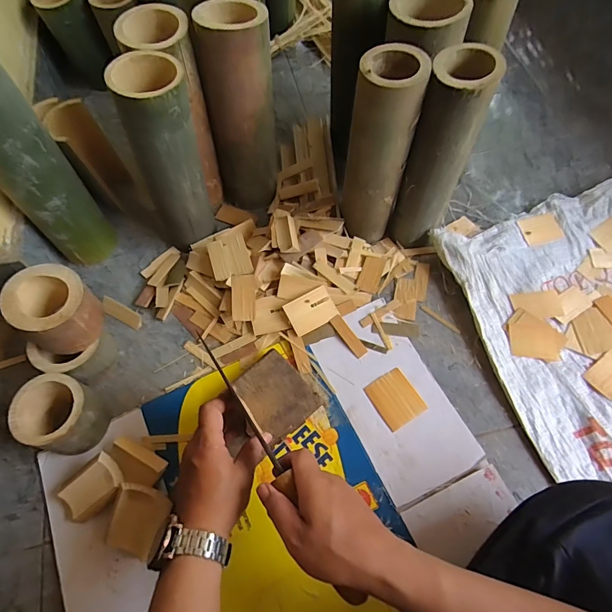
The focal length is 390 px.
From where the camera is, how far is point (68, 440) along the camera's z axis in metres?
0.47

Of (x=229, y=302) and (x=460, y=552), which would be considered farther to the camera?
(x=229, y=302)

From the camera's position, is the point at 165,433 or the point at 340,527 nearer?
the point at 340,527

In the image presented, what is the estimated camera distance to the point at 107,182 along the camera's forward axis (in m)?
0.69

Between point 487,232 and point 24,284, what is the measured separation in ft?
2.28

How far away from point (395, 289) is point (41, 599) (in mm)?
625

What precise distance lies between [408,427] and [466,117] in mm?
392

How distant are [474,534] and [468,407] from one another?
162mm

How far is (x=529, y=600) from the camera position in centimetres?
28.7

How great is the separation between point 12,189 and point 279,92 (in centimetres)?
57.6

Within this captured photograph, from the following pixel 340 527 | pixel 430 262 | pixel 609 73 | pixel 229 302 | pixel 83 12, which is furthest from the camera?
pixel 609 73

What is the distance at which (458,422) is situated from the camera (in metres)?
0.53

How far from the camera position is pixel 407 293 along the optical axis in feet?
2.06

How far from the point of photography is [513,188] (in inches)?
28.94

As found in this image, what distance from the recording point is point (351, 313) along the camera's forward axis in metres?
0.60

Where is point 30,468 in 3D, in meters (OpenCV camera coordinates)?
(-0.373, 0.220, 0.514)

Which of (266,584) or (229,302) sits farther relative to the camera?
(229,302)

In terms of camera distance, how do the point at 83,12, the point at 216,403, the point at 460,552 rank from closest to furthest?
the point at 216,403 → the point at 460,552 → the point at 83,12

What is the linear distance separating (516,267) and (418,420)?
31.6 cm

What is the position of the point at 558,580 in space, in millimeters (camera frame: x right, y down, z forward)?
(213, 232, 316)

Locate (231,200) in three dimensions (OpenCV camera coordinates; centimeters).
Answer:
(-13.5, -19.0, 71.9)

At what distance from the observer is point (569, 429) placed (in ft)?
1.73

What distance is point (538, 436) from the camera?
52.0 centimetres
